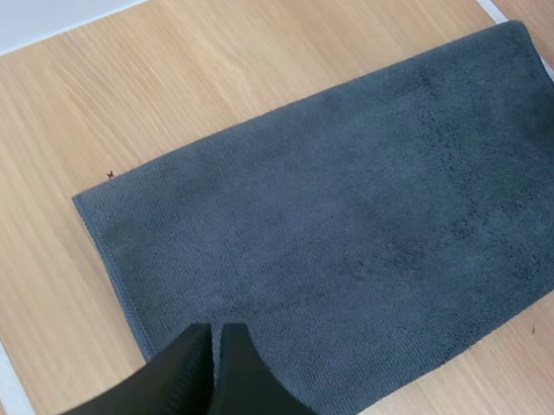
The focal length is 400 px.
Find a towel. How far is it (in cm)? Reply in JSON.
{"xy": [354, 234], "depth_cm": 25.3}
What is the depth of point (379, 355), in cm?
23.6
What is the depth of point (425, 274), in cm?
25.2
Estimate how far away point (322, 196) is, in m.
0.260
